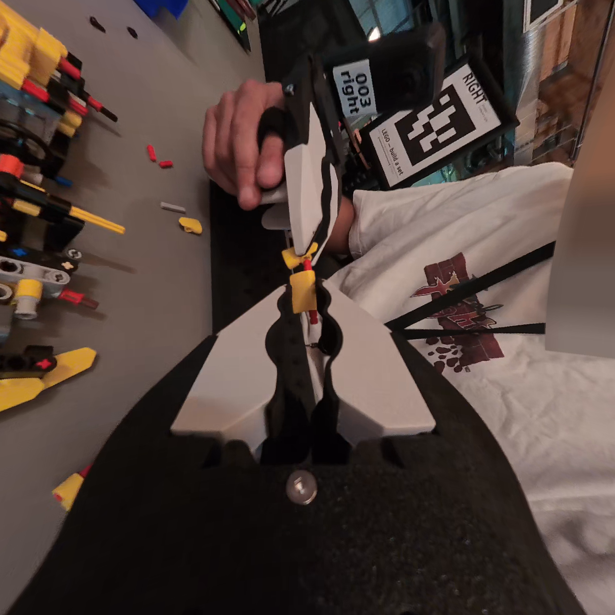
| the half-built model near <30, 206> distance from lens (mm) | 117 |
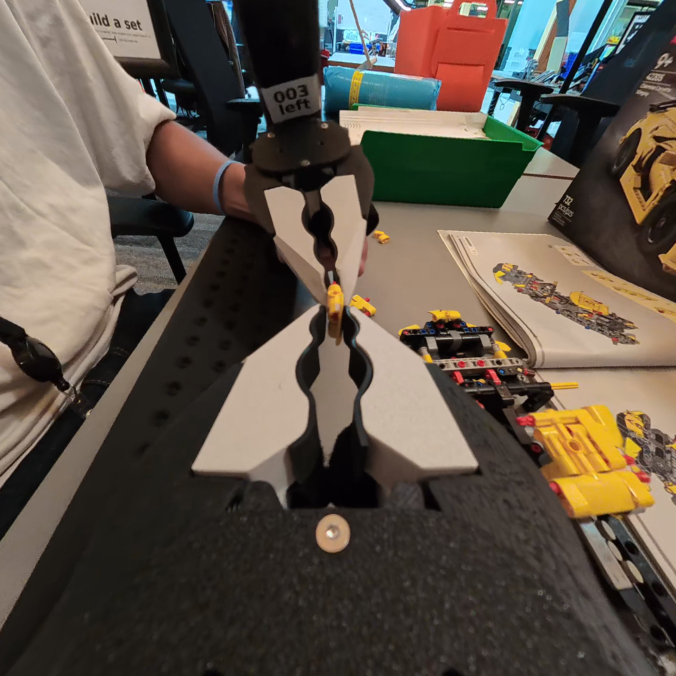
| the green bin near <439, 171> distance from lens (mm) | 459 |
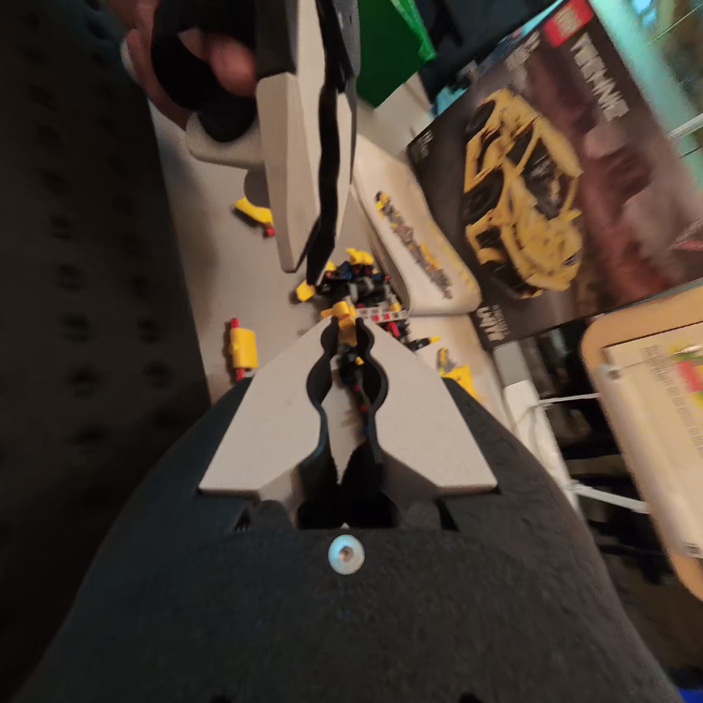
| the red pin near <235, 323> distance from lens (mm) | 176 |
